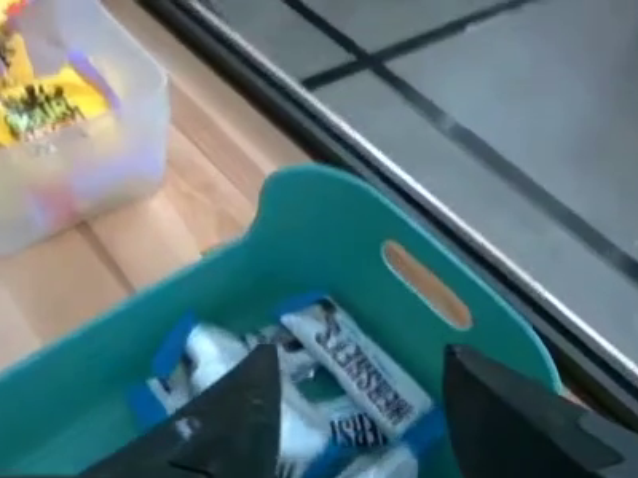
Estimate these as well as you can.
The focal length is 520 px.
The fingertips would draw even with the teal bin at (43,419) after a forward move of 7.3 centimeters.
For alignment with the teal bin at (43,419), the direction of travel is left.
